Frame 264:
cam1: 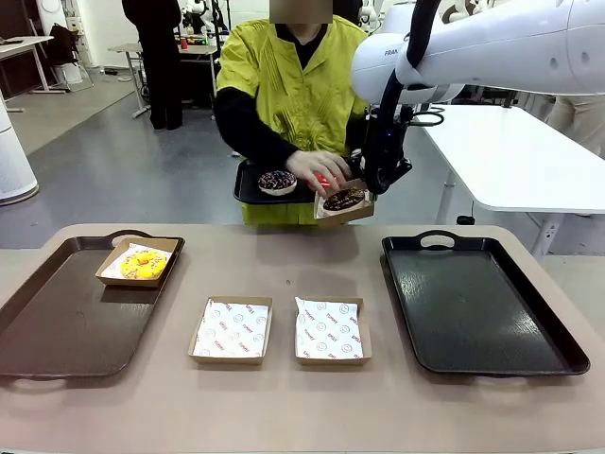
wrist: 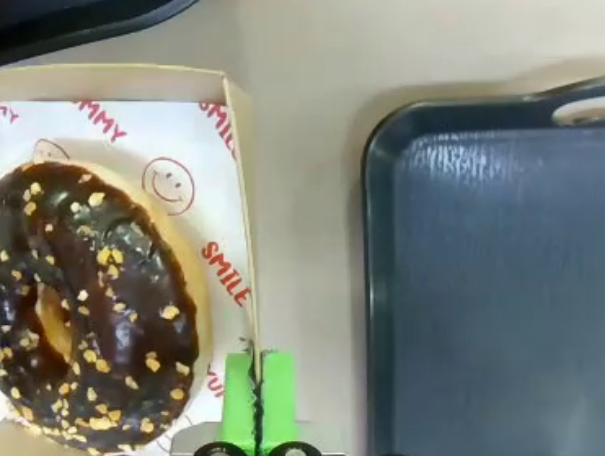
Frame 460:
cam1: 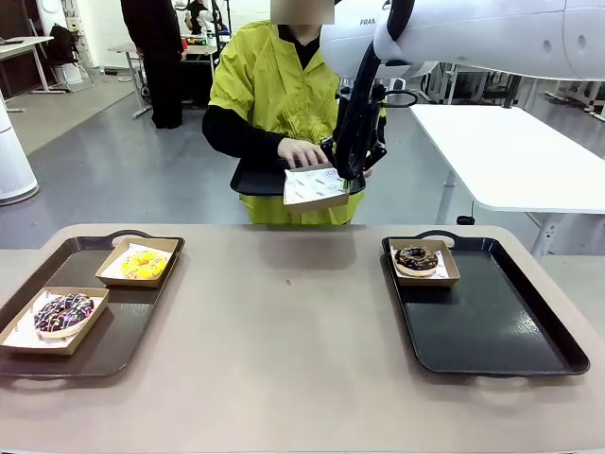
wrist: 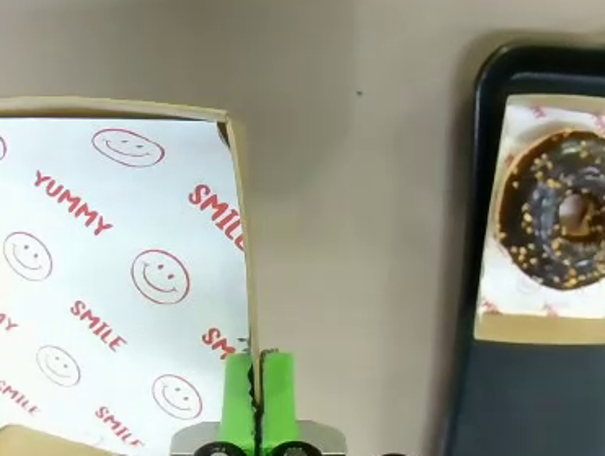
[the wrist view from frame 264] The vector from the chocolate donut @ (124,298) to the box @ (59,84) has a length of 0.065 meters.
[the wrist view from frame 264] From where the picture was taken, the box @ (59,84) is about 0.157 meters away.
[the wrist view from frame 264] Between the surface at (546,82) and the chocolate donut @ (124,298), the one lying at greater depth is the surface at (546,82).
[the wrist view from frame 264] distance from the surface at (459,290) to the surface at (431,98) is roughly 0.111 meters
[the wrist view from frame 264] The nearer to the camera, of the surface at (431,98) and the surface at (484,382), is the surface at (431,98).
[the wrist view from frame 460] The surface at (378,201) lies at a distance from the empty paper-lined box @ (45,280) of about 0.231 meters.
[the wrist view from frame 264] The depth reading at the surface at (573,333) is 0.331 meters.
